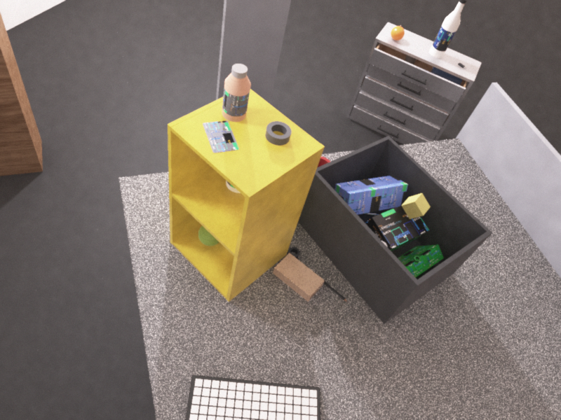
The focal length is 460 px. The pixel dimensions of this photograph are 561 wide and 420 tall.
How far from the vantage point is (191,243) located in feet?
4.164

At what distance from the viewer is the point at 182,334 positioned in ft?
3.675

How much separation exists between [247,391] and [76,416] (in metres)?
0.881

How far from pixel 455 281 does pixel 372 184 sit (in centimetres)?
38.5

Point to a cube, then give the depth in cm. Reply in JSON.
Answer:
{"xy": [416, 206], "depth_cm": 124.6}

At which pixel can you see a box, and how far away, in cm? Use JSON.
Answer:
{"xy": [298, 276], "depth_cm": 123.9}

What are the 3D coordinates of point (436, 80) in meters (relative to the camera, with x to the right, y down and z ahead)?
(0.791, -0.656, 2.336)

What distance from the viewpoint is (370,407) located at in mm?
1095

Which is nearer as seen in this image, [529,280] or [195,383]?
[195,383]

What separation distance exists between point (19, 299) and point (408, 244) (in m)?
1.485

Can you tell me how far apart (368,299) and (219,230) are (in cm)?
46.7

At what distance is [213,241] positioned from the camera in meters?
1.239

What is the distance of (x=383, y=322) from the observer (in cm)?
123.1

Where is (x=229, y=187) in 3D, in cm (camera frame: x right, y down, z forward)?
(-12.4, -5.4, 112.7)

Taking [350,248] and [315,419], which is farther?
[350,248]

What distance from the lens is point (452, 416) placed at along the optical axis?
3.659ft

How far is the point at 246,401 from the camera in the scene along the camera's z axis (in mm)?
1037

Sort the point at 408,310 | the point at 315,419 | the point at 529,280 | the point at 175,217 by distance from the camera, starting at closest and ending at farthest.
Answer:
the point at 315,419
the point at 175,217
the point at 408,310
the point at 529,280

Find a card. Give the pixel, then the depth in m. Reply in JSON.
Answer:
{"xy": [220, 136], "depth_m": 0.933}
